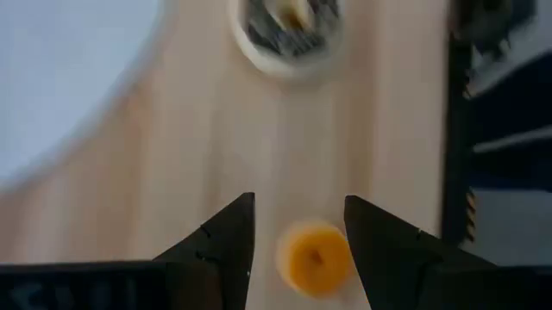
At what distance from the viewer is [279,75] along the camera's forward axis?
0.196 meters

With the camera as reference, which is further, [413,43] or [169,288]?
[413,43]

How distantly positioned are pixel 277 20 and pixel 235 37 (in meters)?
0.038

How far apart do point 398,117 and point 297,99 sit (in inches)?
3.49

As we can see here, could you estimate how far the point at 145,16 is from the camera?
200mm

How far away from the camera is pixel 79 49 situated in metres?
0.190

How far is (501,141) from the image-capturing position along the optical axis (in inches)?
9.84

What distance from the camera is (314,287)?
0.619 ft

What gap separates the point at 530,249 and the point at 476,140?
0.109 meters

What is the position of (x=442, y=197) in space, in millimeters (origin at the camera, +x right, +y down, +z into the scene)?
(139, 34, 235)

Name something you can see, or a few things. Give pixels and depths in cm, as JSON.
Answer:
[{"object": "tiny orange donut", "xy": [315, 258], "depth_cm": 19.3}]

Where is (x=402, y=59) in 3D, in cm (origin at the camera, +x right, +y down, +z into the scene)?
(10.6, -8.4, 23.9)

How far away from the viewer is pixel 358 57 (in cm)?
23.1

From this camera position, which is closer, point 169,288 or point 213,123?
point 169,288

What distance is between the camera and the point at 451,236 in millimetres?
233

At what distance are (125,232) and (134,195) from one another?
0.081 feet

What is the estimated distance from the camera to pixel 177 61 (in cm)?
20.2
